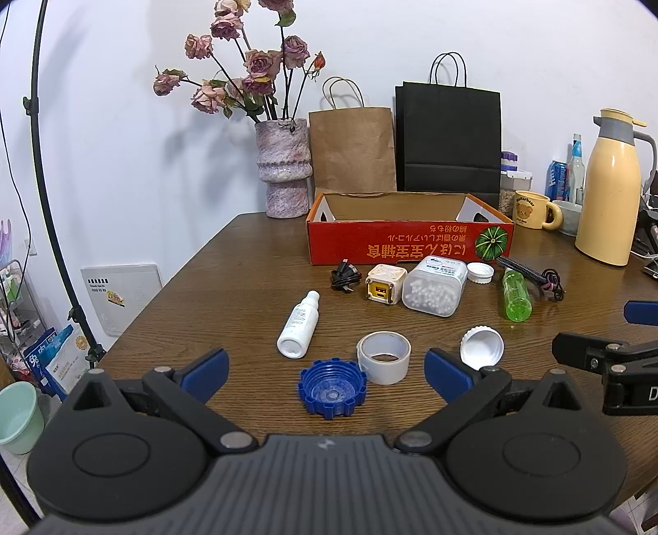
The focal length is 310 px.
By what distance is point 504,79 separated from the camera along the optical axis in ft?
2.089

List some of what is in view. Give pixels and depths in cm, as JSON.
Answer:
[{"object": "red box", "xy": [395, 247], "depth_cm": 45.4}, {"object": "table", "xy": [230, 264], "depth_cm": 50.7}]

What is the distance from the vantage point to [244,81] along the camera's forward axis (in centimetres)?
51.7

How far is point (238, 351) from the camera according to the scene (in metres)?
0.301

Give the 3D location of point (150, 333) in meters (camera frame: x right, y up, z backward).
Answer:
(-0.218, -0.072, -0.329)

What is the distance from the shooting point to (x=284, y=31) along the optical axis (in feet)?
2.048

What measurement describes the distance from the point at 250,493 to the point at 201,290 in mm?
424

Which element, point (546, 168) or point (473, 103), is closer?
point (473, 103)

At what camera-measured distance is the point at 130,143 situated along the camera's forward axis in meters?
0.766

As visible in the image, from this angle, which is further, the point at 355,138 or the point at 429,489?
the point at 355,138

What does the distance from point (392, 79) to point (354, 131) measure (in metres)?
0.194

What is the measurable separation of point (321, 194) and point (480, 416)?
59.5 centimetres

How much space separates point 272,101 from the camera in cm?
60.7

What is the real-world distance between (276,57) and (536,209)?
678mm

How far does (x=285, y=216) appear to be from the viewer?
74.2 cm

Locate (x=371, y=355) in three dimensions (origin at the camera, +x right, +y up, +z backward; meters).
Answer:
(0.041, -0.075, -0.278)

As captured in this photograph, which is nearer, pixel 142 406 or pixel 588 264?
pixel 142 406

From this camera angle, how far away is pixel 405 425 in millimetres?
209
